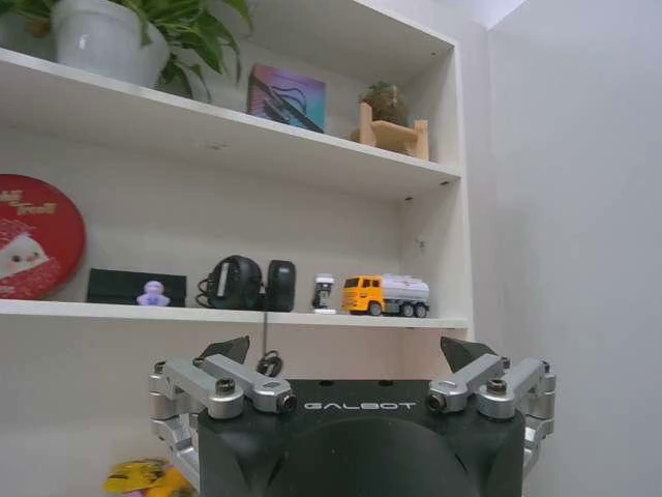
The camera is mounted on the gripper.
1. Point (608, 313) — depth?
Somewhere near 100.1cm.
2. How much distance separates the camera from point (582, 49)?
113.4cm.
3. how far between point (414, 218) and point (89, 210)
I get 74.6cm.
